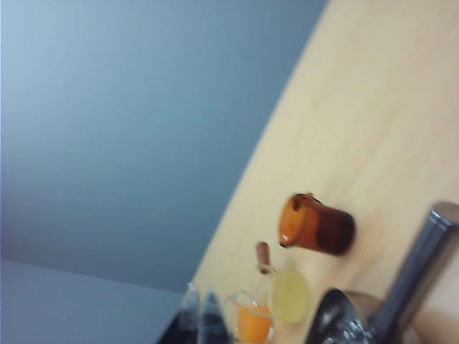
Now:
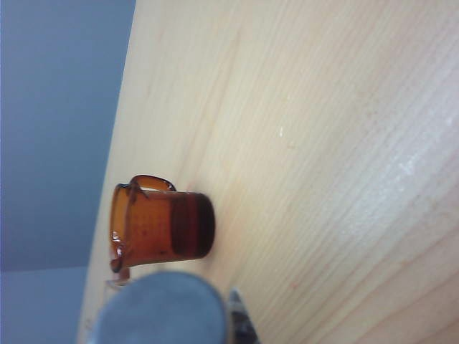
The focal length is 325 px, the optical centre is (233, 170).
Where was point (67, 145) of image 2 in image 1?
[182, 177]
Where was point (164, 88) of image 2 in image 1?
[314, 139]
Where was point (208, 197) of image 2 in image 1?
[351, 214]
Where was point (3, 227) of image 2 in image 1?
[115, 236]
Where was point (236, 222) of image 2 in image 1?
[377, 230]
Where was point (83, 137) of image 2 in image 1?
[196, 173]
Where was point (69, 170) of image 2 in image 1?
[178, 198]
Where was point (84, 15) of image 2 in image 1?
[222, 75]
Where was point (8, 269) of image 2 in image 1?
[106, 274]
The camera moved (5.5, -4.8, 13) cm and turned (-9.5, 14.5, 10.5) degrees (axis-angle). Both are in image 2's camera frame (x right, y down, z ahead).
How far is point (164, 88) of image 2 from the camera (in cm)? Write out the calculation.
In image 1: (314, 139)
Lens distortion: small
Corrected for the turn = (314, 139) rotated by (9.5, -14.5, -10.5) degrees = (220, 78)
Parallax in x = 220 - 164 = 56 px
Pixels from centre = 220 - 233 = -13 px
Depth = (focal length * move right - pixels from centre * move ahead) / parallax = (325 * 5.5 - (-13) * 13) / 56 = (1787.5 - (-169)) / 56 = 1956.5 / 56 = 34.9 cm
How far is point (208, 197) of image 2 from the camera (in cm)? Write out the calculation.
In image 1: (351, 214)
Lens distortion: small
Corrected for the turn = (351, 214) rotated by (9.5, -14.5, -10.5) degrees = (265, 145)
Parallax in x = 265 - 208 = 57 px
Pixels from centre = 265 - 233 = 32 px
Depth = (focal length * move right - pixels from centre * move ahead) / parallax = (325 * 5.5 - 32 * 13) / 57 = (1787.5 - 416) / 57 = 1371.5 / 57 = 24.1 cm
